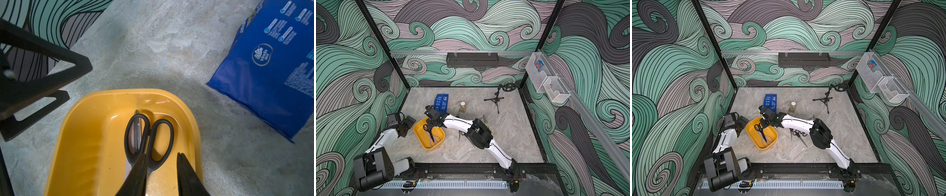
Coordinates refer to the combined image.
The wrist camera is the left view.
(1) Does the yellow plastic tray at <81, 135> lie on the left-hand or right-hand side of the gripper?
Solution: left
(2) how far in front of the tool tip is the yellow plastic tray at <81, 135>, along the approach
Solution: about 0.049m
